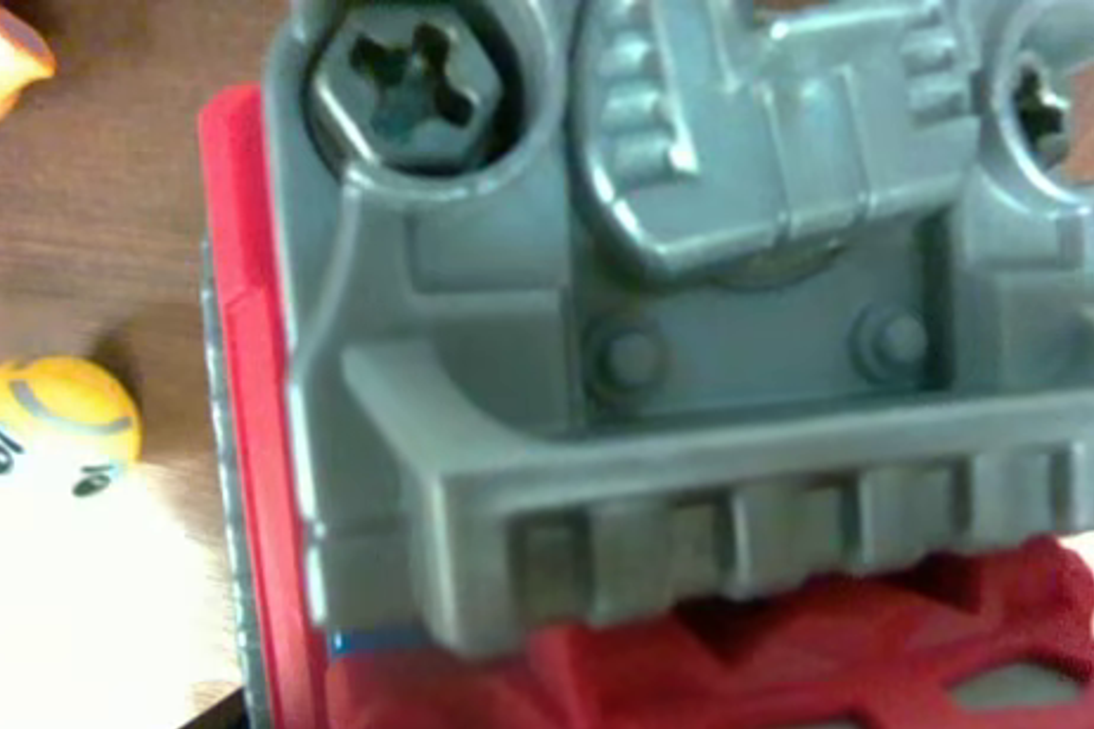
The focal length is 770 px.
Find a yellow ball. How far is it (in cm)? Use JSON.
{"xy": [46, 413], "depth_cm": 27.5}
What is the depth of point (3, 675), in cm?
36.1
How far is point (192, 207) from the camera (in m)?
0.30
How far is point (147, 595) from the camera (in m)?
0.34
